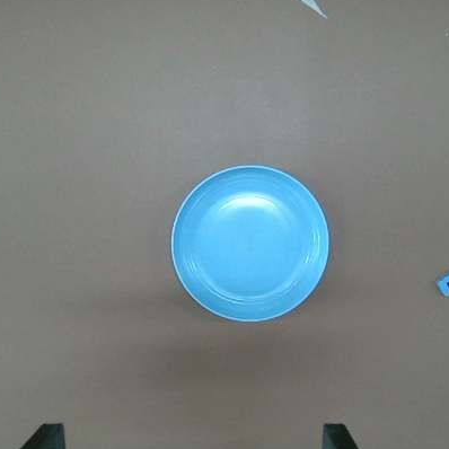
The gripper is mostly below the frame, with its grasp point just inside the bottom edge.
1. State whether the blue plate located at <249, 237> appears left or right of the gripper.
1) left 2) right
2)
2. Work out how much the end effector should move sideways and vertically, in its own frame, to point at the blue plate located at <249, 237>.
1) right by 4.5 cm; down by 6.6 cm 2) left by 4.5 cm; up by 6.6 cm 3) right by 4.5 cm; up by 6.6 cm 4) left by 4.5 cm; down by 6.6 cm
3)
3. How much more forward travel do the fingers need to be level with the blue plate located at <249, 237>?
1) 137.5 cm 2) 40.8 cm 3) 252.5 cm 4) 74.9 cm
2)
